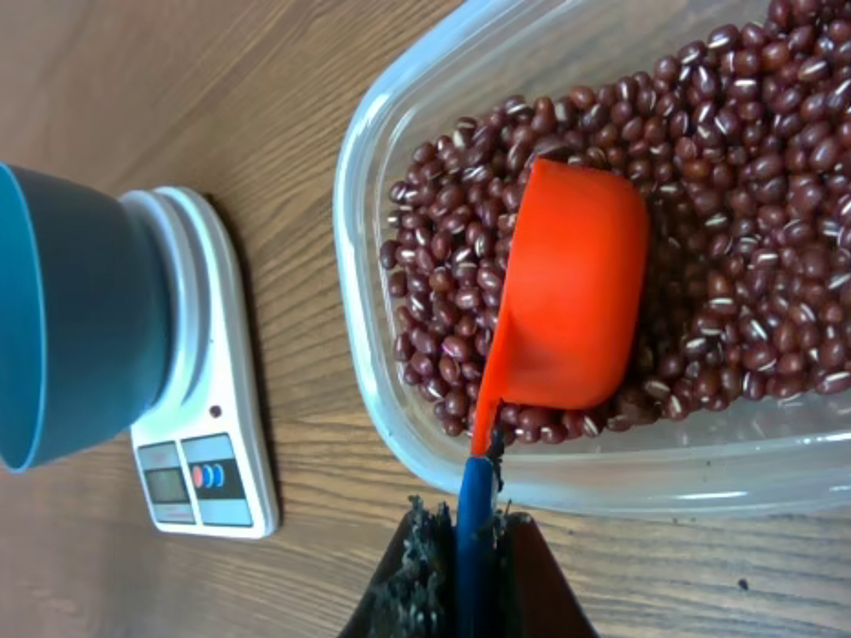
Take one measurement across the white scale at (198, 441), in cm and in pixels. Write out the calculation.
True size ≈ 21.1 cm
Edges: (159, 188), (214, 535)
Size in pixels = sqrt((214 - 159)^2 + (535 - 188)^2) = 351 px
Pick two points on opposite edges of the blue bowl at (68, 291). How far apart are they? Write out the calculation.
True size ≈ 13.9 cm
Edges: (62, 180), (76, 450)
Size in pixels = sqrt((76 - 62)^2 + (450 - 180)^2) = 270 px
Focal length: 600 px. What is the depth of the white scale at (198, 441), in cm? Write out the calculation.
Distance = focal length * true size / size in pixels = 600 * 21.1 / 351 = 36.1 cm
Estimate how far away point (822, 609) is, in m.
0.162
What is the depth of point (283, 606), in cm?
34.1
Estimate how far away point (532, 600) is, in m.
0.064
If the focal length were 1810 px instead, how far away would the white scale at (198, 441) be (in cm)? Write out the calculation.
Distance = focal length * true size / size in pixels = 1810 * 21.1 / 351 = 108.8 cm
